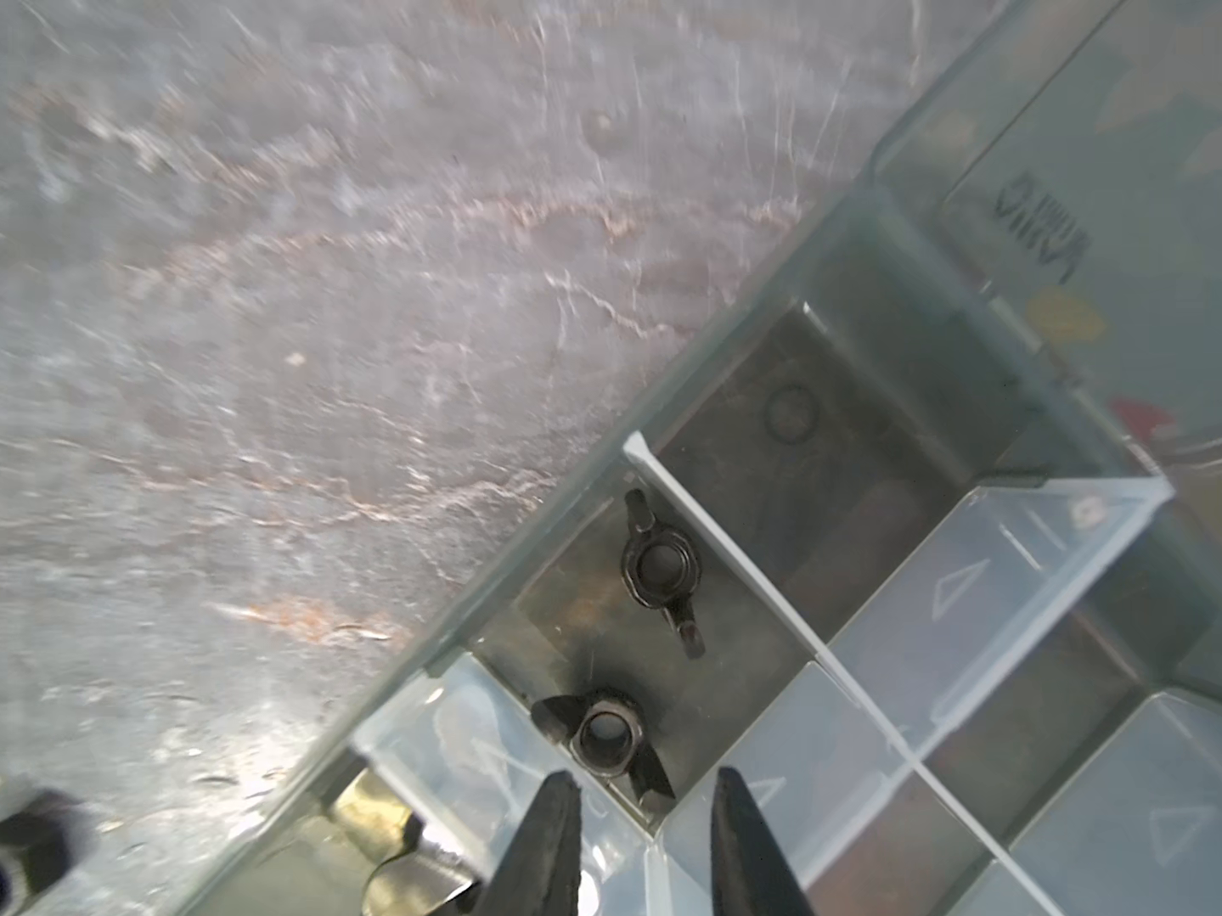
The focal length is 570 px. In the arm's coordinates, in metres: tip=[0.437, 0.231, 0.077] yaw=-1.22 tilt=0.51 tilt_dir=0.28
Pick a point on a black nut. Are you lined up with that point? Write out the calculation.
Black nut: at (8, 870)
Going straight down, the gripper lands at: (641, 710)
Error right in the image ~ -0.158 m
Error up in the image ~ -0.036 m
Image right, in the arm's axes = (cos(yaw), sin(yaw)) = (cos(-1.22), sin(-1.22)) = (0.344, -0.939)
Image up, in the arm's axes = (-sin(yaw), cos(yaw)) = (0.939, 0.344)
Move = error right * image right + error up * image up = -0.158 * (0.344, -0.939) + (-0.036) * (0.939, 0.344) = (-0.088, 0.136) m
Target = tip + move = (0.437, 0.231) + (-0.088, 0.136) = (0.349, 0.367) m
Distance to move = sqrt((-0.088)**2 + 0.136**2) = 0.162 m
Lined up (within 0.02 m)? 0.162 >= 0.02, so no
